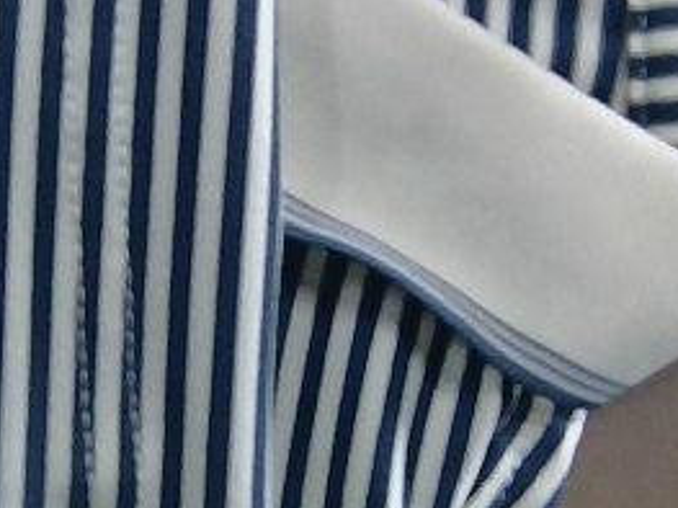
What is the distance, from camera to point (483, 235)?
0.17m

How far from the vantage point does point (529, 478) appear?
0.17 m

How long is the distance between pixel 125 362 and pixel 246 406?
0.02 metres

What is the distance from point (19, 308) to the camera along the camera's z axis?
14.7 centimetres

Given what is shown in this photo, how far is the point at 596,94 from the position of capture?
177 mm

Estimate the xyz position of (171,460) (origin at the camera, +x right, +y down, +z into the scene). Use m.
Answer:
(-0.021, 0.026, 0.150)

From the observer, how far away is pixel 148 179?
0.15 m

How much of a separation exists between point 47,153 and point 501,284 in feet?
0.21

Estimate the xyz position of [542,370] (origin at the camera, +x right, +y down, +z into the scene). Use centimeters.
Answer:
(2.8, 1.6, 16.9)

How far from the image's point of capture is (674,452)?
0.596ft

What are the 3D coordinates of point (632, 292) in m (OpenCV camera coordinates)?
(0.040, 0.006, 0.171)

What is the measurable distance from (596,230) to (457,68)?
2.9cm

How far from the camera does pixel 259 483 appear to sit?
0.15 metres

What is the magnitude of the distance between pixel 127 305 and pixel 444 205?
0.05 metres

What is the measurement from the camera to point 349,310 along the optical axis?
0.552ft

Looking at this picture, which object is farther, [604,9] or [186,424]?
[604,9]

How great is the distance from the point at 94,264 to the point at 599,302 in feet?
0.23

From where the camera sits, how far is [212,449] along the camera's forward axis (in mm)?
151

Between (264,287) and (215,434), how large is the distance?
0.02 meters
